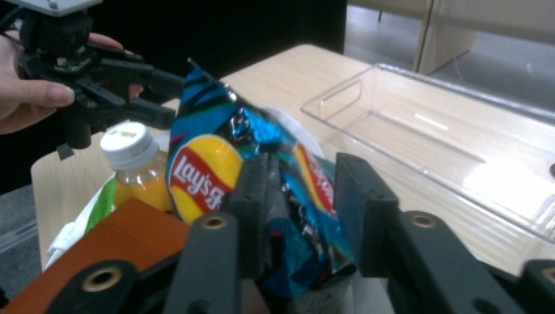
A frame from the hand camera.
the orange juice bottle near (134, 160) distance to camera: 17.6 cm
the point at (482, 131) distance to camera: 38.0 cm
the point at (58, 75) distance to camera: 24.8 cm
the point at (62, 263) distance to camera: 8.4 cm
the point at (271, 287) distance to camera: 11.0 cm
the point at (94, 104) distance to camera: 24.0 cm
